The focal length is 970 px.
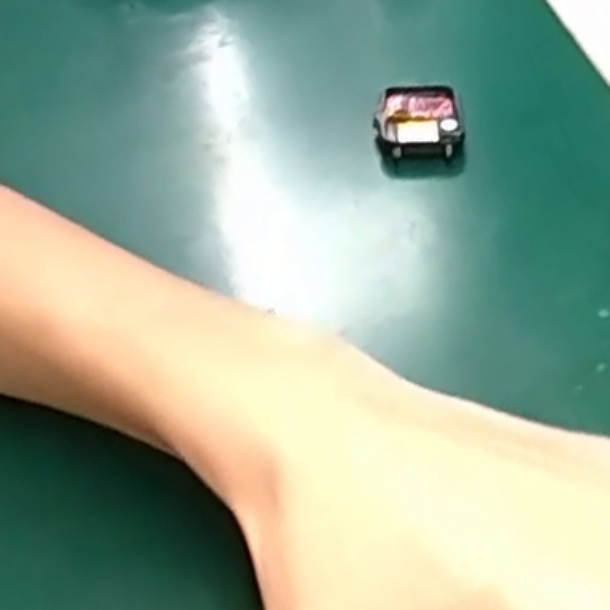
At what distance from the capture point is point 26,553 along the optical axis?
31.2cm

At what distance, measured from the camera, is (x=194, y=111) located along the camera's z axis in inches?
18.41

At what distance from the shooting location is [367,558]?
0.23 m

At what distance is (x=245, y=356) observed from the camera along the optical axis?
0.905ft

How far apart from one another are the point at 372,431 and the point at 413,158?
7.60 inches

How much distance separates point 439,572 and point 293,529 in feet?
0.13

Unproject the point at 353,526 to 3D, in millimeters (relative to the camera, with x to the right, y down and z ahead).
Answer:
(12, 51, 230)

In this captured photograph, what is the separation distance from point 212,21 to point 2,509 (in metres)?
0.29

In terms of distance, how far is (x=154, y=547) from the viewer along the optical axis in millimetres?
304

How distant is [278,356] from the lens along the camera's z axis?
0.911 feet

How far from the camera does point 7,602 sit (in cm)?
30.6

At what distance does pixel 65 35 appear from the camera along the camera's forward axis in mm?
509

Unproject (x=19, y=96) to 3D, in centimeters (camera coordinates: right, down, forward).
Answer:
(-13.9, -10.3, 49.2)

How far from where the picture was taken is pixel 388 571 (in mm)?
221

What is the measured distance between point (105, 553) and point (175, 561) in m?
0.02

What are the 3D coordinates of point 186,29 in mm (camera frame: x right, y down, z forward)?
(-61, -145, 510)
